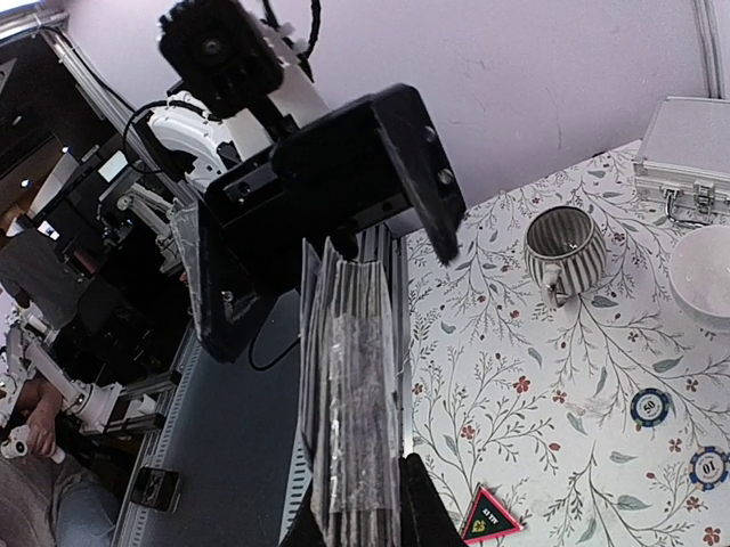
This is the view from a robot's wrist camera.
Query: the spot at (679,332) further than 70 cm from cam
Answer yes or no.
Result: no
Query: What is the direct line distance between the spot at (187,147) and the spot at (520,62)?
Result: 51.1 cm
Query: Distance of the spot at (679,332) relative to the spot at (689,393)?
Result: 7.1 cm
Query: How far is the spot at (127,319) from the spot at (116,411)?
Result: 220.7 cm
Query: Tell me how far into the scene the spot at (585,429) sits, measured from the camera.
Result: 31.2 cm
Query: Of the spot at (689,393) and the spot at (520,62), which is a longer way from the camera?
Result: the spot at (520,62)
Query: From this vantage point, how far off is the spot at (127,319)?
Result: 265.1 cm
